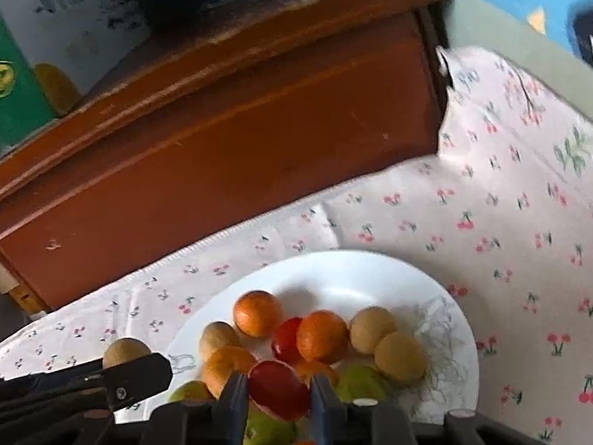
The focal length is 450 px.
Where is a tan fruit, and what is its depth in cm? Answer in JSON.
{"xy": [373, 322], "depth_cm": 24.0}
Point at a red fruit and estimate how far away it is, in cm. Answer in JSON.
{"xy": [276, 390], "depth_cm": 13.4}
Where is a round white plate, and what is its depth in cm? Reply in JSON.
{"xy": [343, 281], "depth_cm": 29.5}
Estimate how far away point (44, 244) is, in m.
0.379
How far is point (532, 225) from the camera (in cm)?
26.6
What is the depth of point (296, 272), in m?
0.314
